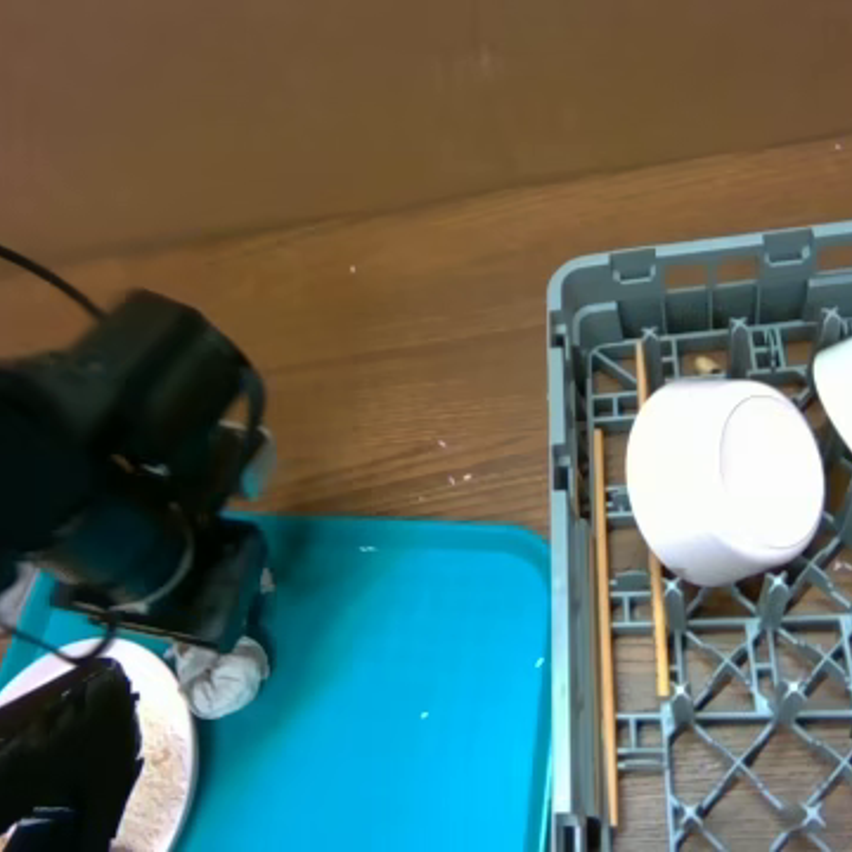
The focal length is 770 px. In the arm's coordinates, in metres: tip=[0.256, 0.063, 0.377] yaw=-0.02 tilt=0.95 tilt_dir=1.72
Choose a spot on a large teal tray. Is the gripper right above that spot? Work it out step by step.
Large teal tray: pixel (386, 749)
Spot straight below the gripper: (653, 814)
Error right in the picture: about -0.161 m
Error up in the picture: about 0.037 m
Picture right, in the arm's axes = (cos(yaw), sin(yaw)) = (cos(-0.02), sin(-0.02)) = (1.000, -0.020)
Picture up, in the arm's axes = (-sin(yaw), cos(yaw)) = (0.020, 1.000)
Move = error right * picture right + error up * picture up = -0.161 * (1.000, -0.020) + 0.037 * (0.020, 1.000) = (-0.160, 0.040) m
New position = tip + move = (0.256, 0.063) + (-0.160, 0.040) = (0.096, 0.103) m
Distance to move = sqrt((-0.160)^2 + 0.040^2) = 0.165 m
Lined up (within 0.02 m)? 0.165 >= 0.02, so no
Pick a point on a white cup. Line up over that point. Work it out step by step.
White cup: pixel (723, 453)
Spot straight below the gripper: (653, 814)
Error right in the picture: about 0.054 m
Error up in the picture: about 0.159 m
Picture right, in the arm's axes = (cos(yaw), sin(yaw)) = (cos(-0.02), sin(-0.02)) = (1.000, -0.020)
Picture up, in the arm's axes = (-sin(yaw), cos(yaw)) = (0.020, 1.000)
Move = error right * picture right + error up * picture up = 0.054 * (1.000, -0.020) + 0.159 * (0.020, 1.000) = (0.057, 0.158) m
New position = tip + move = (0.256, 0.063) + (0.057, 0.158) = (0.313, 0.221) m
Distance to move = sqrt(0.057^2 + 0.158^2) = 0.168 m
Lined up to begin with (within 0.02 m)? 0.168 >= 0.02, so no
